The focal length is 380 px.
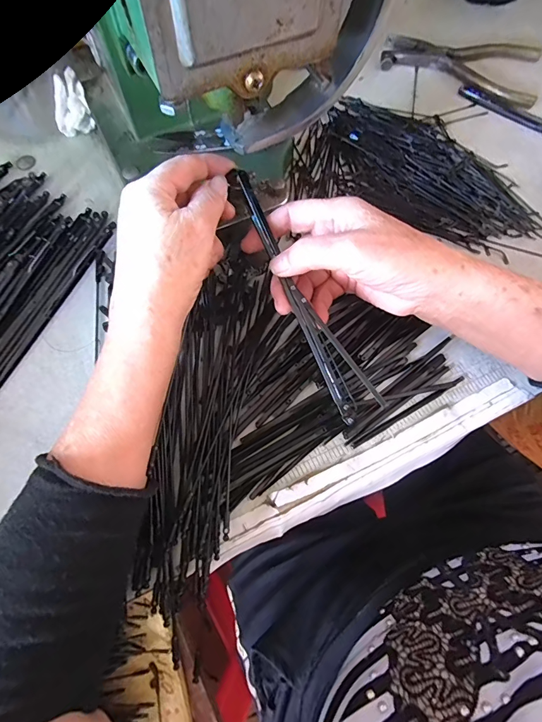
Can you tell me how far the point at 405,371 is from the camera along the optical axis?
0.28m

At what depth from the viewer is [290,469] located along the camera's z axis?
26.2 centimetres

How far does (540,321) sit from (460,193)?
0.16m

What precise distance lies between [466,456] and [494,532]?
88 mm

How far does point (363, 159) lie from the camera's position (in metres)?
0.35

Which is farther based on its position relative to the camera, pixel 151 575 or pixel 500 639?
pixel 151 575

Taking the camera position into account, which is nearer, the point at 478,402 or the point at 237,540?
the point at 237,540

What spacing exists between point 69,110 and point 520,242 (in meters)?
0.42

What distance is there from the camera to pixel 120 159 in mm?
326

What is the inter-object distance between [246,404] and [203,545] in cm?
9.3

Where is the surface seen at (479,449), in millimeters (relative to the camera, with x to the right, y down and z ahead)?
(238, 102, 439)

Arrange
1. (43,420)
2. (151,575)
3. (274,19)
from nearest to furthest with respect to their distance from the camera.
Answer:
(274,19) < (151,575) < (43,420)

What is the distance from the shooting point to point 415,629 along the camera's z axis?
222 mm

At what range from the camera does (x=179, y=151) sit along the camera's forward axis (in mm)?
325

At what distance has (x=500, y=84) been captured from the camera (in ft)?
1.25

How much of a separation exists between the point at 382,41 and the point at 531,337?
14.66 inches

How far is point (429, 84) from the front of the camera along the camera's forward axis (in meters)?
0.39

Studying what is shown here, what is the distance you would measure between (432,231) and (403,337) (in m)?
0.11

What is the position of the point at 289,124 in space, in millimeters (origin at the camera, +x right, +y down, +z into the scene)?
(11, -150, 243)

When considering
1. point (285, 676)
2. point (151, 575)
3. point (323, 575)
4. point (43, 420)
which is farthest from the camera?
point (323, 575)

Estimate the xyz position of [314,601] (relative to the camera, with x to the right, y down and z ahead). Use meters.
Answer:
(0.038, 0.210, 0.335)

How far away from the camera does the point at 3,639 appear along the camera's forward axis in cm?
16.2

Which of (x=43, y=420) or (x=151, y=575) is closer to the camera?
(x=151, y=575)
